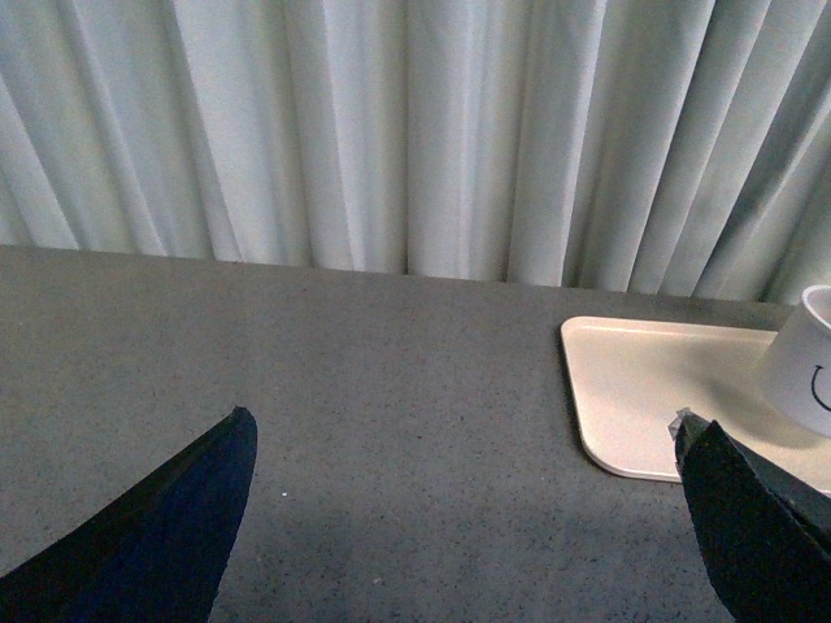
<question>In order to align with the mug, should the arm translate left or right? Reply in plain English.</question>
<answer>That's right.</answer>
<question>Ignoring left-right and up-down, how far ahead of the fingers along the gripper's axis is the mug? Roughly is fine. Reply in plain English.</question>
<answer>22 cm or so.</answer>
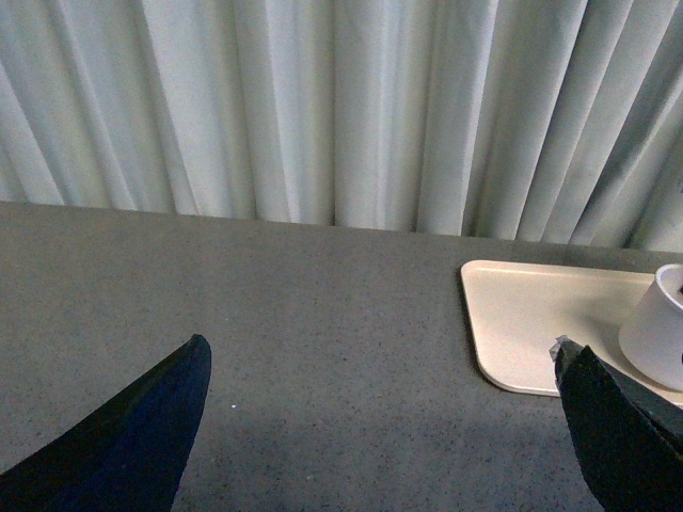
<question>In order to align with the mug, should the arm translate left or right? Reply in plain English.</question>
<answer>That's right.</answer>
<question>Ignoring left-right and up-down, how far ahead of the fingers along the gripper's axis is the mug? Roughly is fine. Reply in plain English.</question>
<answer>21 cm or so.</answer>
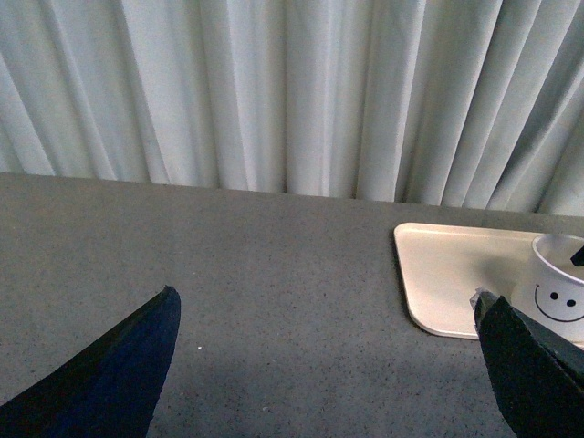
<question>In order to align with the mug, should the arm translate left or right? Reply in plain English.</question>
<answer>That's right.</answer>
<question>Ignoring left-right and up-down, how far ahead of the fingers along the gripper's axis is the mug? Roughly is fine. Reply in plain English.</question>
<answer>21 cm or so.</answer>
